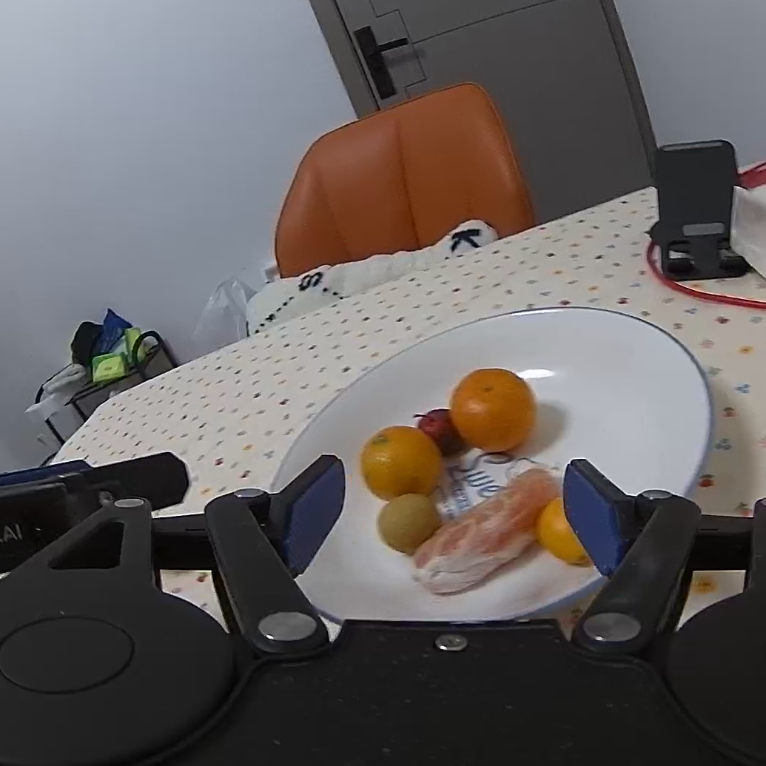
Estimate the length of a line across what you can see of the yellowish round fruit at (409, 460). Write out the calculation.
Physical size ≈ 3.8 cm
Opposite edges: (361, 467), (441, 456)
Size in pixels = sqrt((441 - 361)^2 + (467 - 456)^2) = 81 px
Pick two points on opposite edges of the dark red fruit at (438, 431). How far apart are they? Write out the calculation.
Physical size ≈ 2.5 cm
Opposite edges: (429, 411), (450, 455)
Size in pixels = sqrt((450 - 429)^2 + (455 - 411)^2) = 49 px
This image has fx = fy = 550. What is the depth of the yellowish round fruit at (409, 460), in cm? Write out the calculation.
Depth = focal length * physical size / size in pixels = 550 * 3.8 / 81 = 25.8 cm
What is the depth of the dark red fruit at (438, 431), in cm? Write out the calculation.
Depth = focal length * physical size / size in pixels = 550 * 2.5 / 49 = 28.1 cm
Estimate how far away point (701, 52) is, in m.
1.12
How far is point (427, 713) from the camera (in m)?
0.04
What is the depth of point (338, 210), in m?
0.91
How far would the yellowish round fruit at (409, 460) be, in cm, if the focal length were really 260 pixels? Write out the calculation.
Depth = focal length * physical size / size in pixels = 260 * 3.8 / 81 = 12.2 cm
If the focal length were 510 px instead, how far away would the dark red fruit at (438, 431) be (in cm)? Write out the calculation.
Depth = focal length * physical size / size in pixels = 510 * 2.5 / 49 = 26.0 cm
